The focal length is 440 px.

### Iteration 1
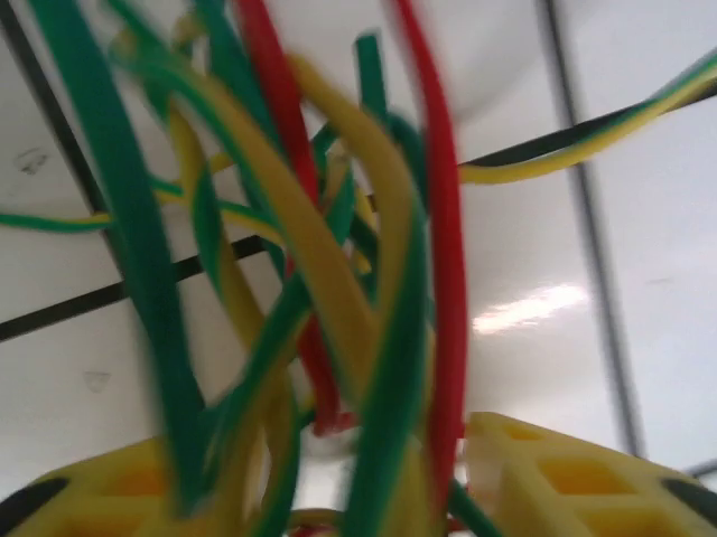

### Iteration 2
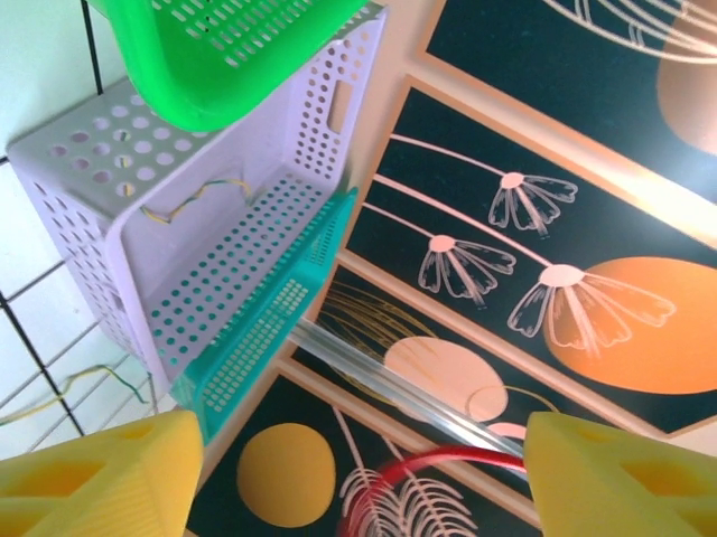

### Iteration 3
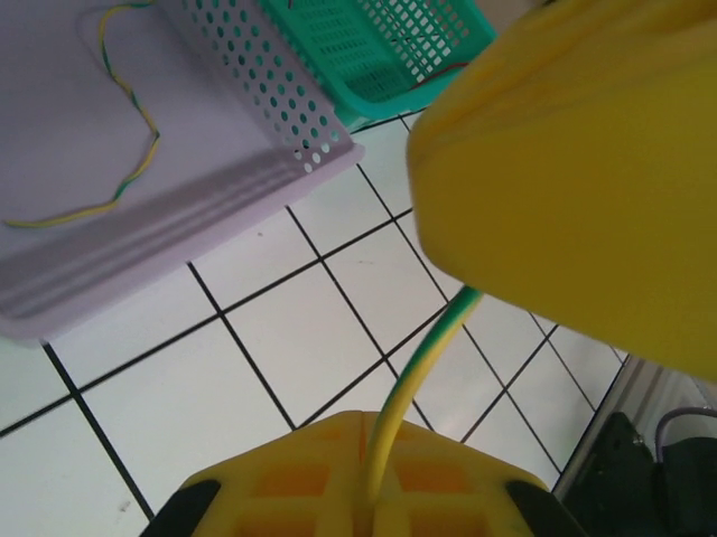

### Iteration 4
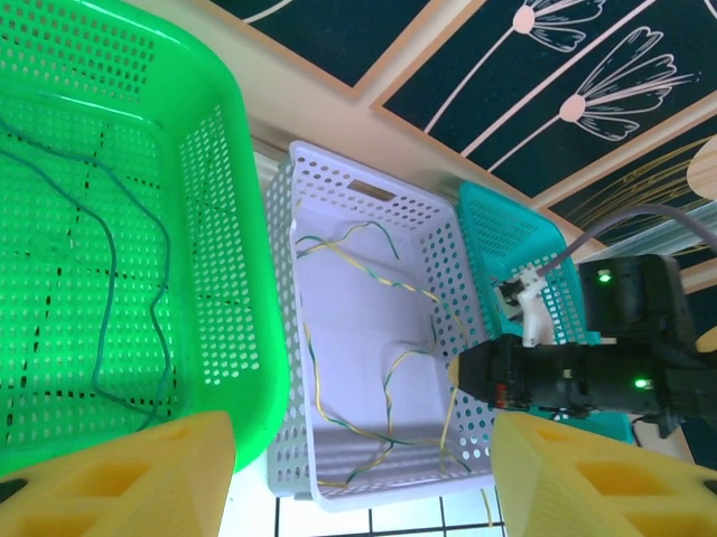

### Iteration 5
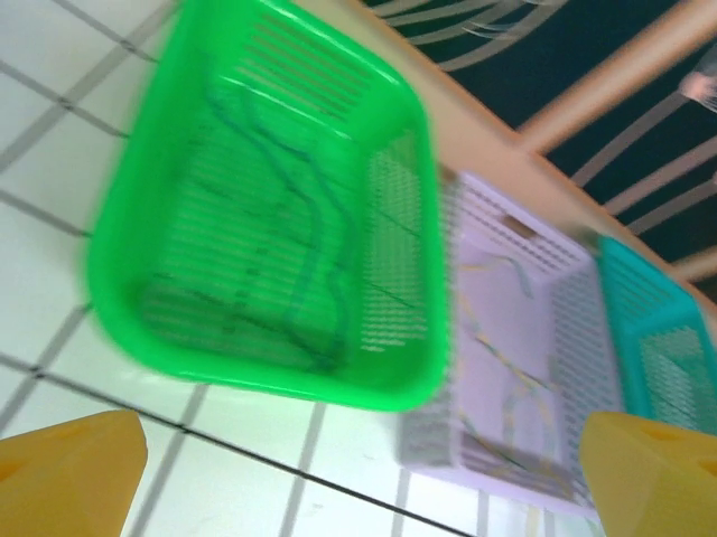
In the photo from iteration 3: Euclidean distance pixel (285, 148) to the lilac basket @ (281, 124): 0.8 in
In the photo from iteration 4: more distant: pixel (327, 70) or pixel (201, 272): pixel (327, 70)
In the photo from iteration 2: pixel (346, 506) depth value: 31.0 in
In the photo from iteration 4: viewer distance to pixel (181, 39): 15.2 in
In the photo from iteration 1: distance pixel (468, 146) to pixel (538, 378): 2.4 in
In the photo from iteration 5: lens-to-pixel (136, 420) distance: 3.7 in
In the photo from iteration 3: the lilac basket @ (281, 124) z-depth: 14.7 in
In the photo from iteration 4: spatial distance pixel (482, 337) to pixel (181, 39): 16.9 in
